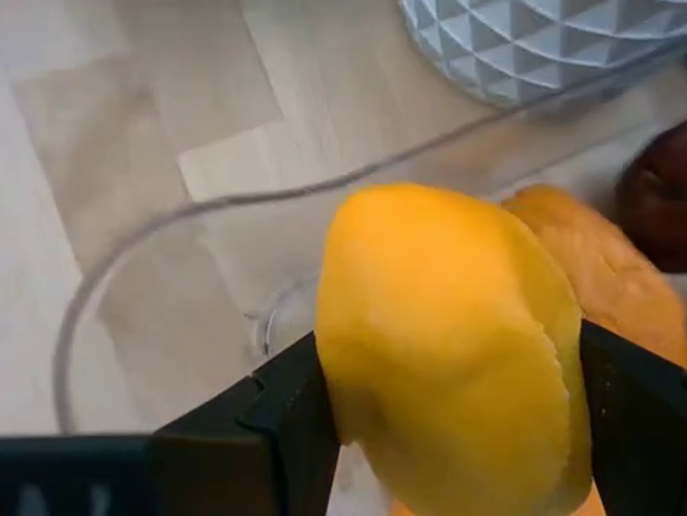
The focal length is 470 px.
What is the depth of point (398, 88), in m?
0.206
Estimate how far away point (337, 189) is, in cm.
19.7
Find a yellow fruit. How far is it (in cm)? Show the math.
Position in the image: (450, 317)
Endpoints: (319, 356), (576, 346)
Apparent size = sqrt((576 - 319)^2 + (356 - 346)^2) = 257 px
True size: about 4.6 cm
Distance = focal length * true size / apparent size = 470 * 4.6 / 257 = 8.4 cm
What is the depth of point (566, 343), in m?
0.083
